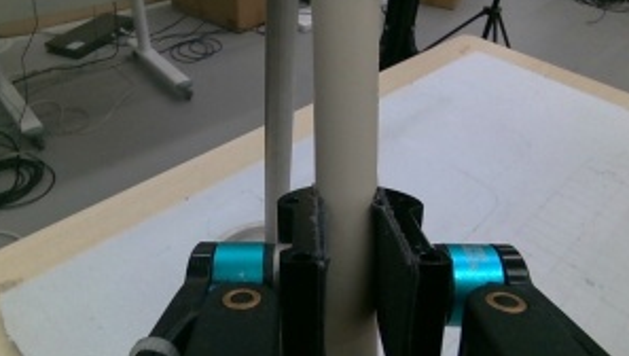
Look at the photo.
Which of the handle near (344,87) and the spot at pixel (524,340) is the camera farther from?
handle near (344,87)

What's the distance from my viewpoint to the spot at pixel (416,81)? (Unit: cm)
72.4

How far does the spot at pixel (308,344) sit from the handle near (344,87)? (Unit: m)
0.046

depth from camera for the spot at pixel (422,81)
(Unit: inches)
28.5

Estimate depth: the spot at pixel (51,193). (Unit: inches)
54.9

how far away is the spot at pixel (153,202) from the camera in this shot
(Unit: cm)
48.8

